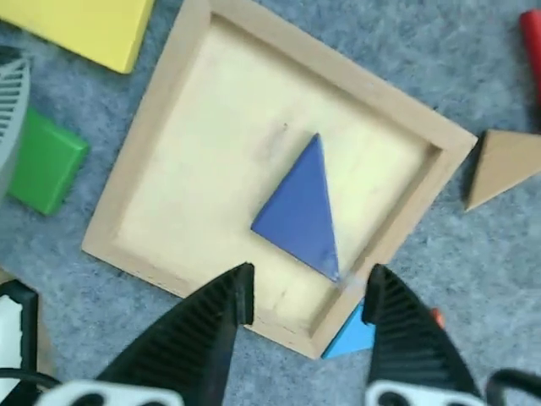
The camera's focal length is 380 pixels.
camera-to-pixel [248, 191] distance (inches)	6.4
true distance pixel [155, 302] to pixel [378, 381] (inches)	5.2
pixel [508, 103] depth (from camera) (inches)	5.9
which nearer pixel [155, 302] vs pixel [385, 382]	pixel [385, 382]
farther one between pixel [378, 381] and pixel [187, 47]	pixel [187, 47]
